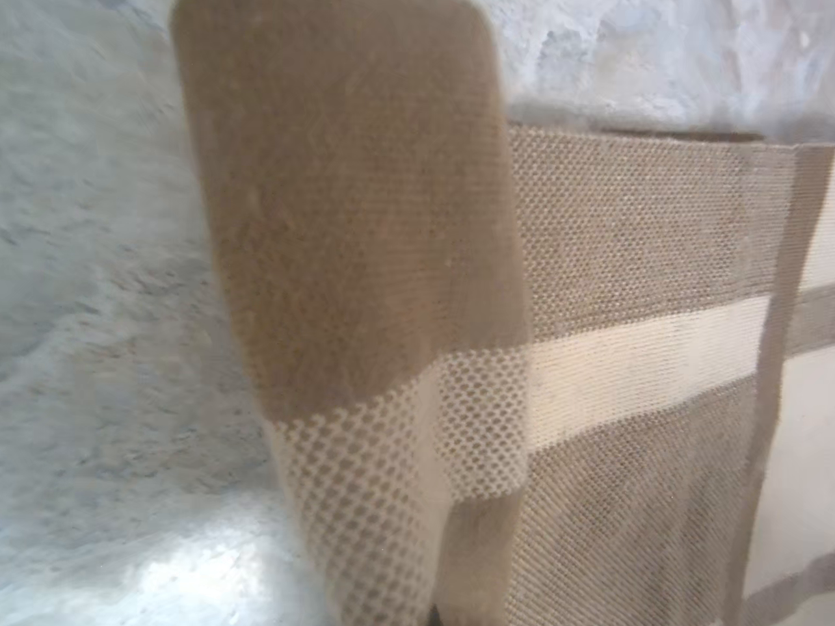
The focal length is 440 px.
Prompt: Hey, is the cloth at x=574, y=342 within 2 in of your fingertips right now? Answer yes or no.
Response: no

